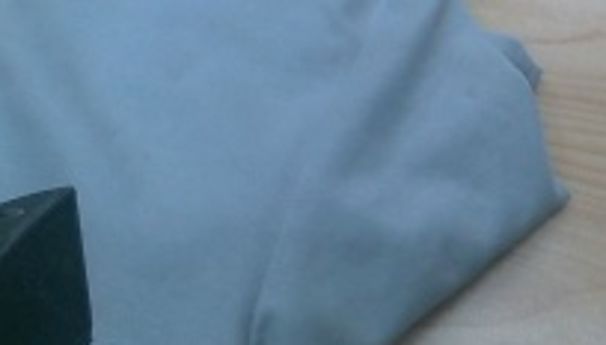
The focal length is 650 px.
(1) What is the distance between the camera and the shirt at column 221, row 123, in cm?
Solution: 19.6 cm from the camera.
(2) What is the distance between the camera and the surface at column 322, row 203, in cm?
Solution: 17.8 cm from the camera.
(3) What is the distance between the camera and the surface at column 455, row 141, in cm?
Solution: 19.0 cm from the camera.
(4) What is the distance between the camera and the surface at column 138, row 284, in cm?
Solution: 17.8 cm from the camera.
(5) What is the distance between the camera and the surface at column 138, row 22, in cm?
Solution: 22.6 cm from the camera.
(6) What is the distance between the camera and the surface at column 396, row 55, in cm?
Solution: 20.1 cm from the camera.
